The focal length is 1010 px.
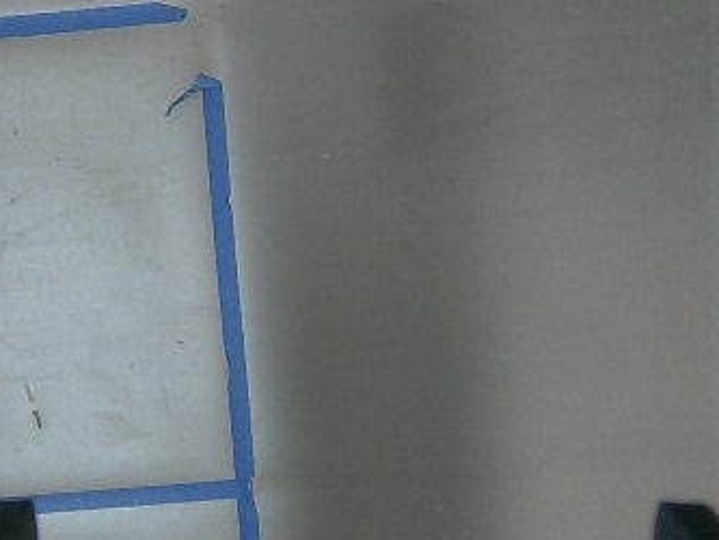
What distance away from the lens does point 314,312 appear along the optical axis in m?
0.491

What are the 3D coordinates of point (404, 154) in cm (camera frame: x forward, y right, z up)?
(47.8, 2.1, 5.5)

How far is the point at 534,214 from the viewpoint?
49.2 cm

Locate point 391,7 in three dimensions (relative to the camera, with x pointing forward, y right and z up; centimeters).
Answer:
(46.1, 1.5, 12.1)

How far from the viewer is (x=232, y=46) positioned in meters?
0.458

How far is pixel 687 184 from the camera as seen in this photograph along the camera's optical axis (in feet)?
1.629

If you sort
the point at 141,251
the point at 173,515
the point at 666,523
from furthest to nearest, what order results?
the point at 173,515 > the point at 141,251 > the point at 666,523

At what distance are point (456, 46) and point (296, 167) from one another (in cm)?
9.3

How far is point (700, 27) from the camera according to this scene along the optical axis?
0.478 meters

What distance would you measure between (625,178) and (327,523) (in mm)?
224

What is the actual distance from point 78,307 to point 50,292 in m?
0.015

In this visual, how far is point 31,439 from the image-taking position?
0.492m

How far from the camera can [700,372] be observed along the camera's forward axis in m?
0.522

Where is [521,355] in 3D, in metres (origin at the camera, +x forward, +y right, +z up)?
(0.509, 0.078, -0.041)

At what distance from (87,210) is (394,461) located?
195 millimetres

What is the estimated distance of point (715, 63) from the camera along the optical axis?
1.585 ft

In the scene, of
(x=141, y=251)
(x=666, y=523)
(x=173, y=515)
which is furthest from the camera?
(x=173, y=515)

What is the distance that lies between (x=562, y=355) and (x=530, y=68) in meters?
0.142

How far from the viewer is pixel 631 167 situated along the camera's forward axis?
491 millimetres

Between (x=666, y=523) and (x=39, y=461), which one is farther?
(x=39, y=461)

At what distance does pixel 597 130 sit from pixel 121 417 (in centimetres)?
26.7

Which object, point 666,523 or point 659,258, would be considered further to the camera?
point 659,258
